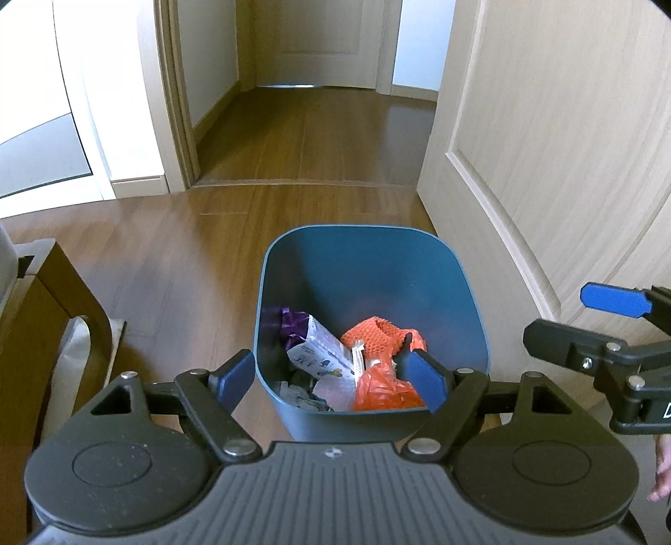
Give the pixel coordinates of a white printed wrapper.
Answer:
[323, 352]

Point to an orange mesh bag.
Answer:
(378, 336)

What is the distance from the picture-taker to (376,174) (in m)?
0.967

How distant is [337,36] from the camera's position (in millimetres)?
1354

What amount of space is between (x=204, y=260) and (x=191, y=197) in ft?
0.909

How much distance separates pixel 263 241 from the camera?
754mm

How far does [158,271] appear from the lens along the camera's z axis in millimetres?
681

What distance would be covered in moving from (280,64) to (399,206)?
1.321m

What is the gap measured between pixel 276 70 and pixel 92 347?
173.5 centimetres

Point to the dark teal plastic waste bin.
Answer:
(369, 260)

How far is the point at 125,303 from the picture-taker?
618 mm

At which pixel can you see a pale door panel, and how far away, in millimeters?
(545,147), 391 millimeters

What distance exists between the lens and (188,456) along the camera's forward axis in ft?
0.176

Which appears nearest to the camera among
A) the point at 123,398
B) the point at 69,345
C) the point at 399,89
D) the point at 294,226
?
the point at 123,398

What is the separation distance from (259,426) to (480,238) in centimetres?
56.6

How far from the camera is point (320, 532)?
0.038 metres

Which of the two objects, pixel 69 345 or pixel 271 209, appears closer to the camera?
pixel 69 345

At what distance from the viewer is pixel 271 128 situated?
115.3 cm

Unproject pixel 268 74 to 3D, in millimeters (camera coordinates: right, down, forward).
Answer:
(-396, -1218, 1536)

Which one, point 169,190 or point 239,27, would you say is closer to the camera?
point 169,190

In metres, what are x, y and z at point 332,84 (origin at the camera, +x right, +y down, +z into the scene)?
(-0.021, -1.159, 1.599)
